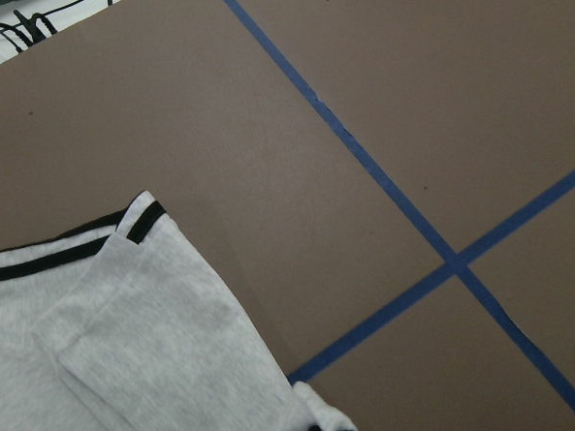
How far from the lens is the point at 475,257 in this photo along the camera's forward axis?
312 mm

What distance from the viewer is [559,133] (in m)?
0.345

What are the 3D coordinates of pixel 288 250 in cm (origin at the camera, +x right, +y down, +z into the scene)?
(0.1, 2.6, 33.0)

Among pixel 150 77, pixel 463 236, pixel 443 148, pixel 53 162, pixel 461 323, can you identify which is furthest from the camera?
pixel 150 77

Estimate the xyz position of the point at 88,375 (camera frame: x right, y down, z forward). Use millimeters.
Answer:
(-134, 108, 305)

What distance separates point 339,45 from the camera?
0.406m

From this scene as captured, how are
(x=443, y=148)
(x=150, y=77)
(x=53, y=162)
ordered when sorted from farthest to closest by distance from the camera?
(x=150, y=77) → (x=53, y=162) → (x=443, y=148)

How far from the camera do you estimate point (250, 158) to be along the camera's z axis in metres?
0.366

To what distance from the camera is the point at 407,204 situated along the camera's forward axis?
333mm

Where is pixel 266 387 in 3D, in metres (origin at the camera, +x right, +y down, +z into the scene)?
(-0.014, 0.110, 0.287)

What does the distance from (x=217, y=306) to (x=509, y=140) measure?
0.834 ft

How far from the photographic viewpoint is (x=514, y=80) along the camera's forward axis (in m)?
0.370

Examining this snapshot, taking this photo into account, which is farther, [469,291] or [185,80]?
[185,80]

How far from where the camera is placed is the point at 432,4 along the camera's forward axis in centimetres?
41.5

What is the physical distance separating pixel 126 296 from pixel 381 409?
18.9 centimetres

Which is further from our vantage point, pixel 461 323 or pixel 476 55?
pixel 476 55

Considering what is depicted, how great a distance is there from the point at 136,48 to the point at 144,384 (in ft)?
1.010

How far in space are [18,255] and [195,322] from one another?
0.157 meters

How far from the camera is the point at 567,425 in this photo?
26.5cm

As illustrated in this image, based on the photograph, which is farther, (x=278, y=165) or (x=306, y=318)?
(x=278, y=165)

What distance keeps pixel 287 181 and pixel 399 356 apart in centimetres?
15.2

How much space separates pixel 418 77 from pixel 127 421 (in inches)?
13.47

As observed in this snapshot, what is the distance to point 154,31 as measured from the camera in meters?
0.439
